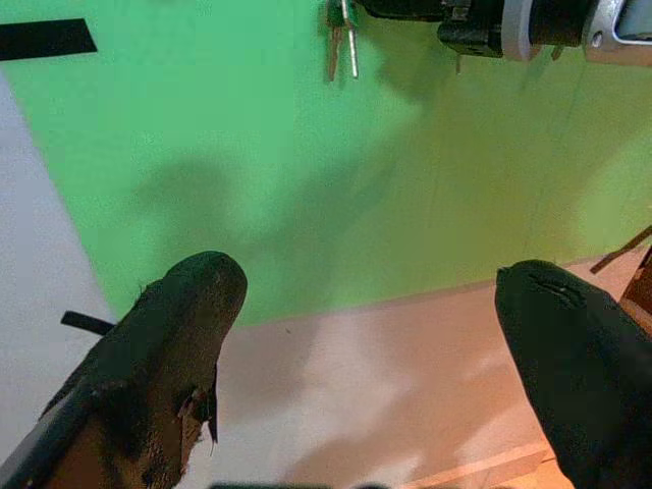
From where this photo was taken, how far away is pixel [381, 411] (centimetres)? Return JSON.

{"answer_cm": 55.3}

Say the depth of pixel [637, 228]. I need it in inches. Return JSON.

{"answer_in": 18.8}

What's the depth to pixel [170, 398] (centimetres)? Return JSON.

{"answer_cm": 6.8}

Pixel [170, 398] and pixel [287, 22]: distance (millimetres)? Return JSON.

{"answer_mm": 247}

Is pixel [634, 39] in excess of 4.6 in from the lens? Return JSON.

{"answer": true}

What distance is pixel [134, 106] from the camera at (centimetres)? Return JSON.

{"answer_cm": 25.8}

